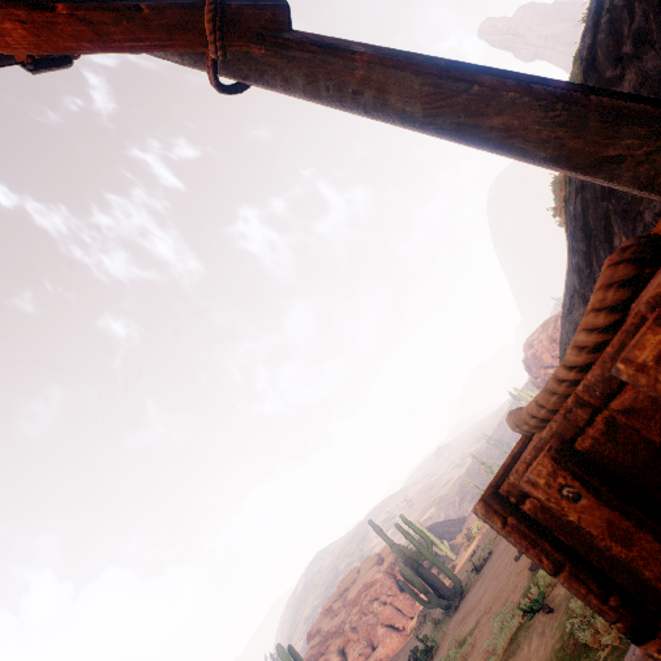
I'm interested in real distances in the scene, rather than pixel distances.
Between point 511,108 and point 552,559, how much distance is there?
4.50 ft

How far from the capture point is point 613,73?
3.27 metres

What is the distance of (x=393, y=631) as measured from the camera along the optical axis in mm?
23364

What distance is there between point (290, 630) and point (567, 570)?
98686 mm

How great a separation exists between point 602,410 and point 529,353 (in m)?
40.1

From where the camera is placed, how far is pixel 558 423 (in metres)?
0.69

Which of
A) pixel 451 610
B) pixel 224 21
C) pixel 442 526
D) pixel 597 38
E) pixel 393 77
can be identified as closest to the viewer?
pixel 393 77

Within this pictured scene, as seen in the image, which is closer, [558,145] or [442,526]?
[558,145]

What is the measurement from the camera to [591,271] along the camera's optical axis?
159 inches

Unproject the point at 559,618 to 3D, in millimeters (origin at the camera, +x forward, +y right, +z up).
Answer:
(5530, 2825, -3539)

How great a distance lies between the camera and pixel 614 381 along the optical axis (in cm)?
61

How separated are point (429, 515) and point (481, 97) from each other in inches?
3042

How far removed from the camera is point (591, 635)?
426 cm

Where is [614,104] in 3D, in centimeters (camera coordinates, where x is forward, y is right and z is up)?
(128, 87, 70)

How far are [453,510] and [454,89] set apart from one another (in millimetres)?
74403

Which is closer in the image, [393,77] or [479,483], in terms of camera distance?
[393,77]

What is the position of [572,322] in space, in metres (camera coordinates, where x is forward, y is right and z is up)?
(4.62, 2.60, 0.11)

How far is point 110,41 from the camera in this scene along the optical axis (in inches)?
71.5

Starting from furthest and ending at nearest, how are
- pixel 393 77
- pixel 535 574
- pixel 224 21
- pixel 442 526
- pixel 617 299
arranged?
pixel 442 526 → pixel 535 574 → pixel 224 21 → pixel 393 77 → pixel 617 299

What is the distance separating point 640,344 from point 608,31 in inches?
159

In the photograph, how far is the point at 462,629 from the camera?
11232mm

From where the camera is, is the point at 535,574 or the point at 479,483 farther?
the point at 479,483

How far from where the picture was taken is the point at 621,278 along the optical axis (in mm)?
611
